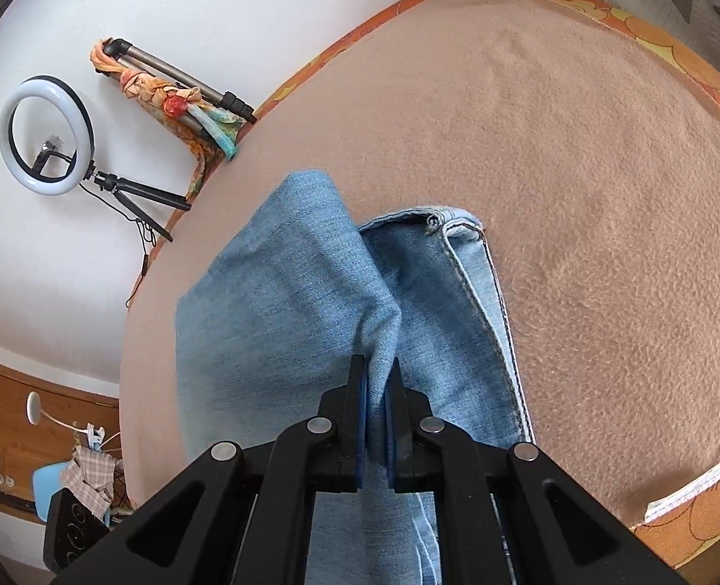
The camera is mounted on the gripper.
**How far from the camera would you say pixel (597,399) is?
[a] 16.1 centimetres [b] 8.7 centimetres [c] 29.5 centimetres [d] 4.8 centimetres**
b

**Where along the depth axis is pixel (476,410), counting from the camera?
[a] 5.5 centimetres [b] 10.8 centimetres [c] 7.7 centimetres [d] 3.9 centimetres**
b

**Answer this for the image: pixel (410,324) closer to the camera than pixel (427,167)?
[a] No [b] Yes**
b

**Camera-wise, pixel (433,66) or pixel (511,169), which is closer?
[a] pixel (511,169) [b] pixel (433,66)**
a

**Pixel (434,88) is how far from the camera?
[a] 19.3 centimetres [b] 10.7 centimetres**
a

